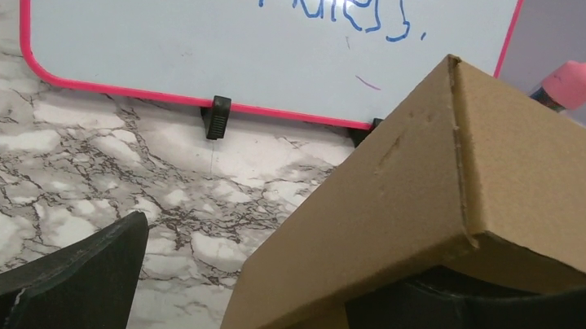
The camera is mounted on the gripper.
Prompt: Would a sideways shift to the camera's left take the gripper toward or away from the pink-capped bottle near (567,89)?
Response: Away from

Prompt: To get the cardboard near (461,191) centred in the shot as soon as possible, should the camera turn right or left?
Response: Right

